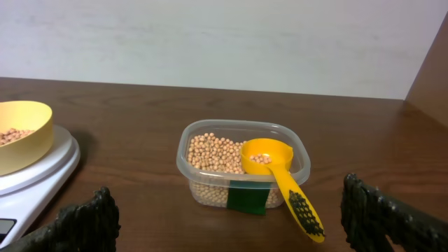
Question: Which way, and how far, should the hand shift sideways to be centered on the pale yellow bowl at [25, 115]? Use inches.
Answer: 11.0 in left

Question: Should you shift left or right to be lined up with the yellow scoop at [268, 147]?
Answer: Right

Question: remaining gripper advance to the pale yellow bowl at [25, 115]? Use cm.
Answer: 22.2 cm

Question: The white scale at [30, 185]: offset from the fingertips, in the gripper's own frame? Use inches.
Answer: 9.1 in left / 4.2 in down / 5.6 in forward

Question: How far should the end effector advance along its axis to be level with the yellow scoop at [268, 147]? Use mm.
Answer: 196 mm

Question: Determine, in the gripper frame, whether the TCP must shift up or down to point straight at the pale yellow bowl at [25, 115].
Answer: Down

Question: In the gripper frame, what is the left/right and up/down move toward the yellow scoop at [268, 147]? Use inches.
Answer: 2.4 in right / 3.3 in down

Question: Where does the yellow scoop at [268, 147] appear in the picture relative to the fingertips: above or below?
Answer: Above

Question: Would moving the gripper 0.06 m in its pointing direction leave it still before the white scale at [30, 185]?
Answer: Yes

